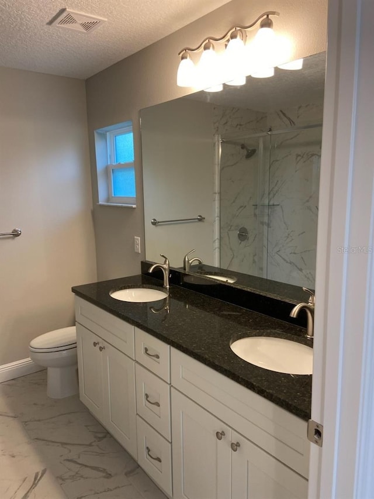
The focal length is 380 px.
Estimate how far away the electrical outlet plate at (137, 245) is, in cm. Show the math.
Edge pixels: (137, 236), (137, 253)
Physical span ≈ 12.1 cm
Apparent span = 253 − 236 = 17 px
Depth = focal length × physical span ÷ apparent span = 380 × 12.1 ÷ 17 = 270.5 cm
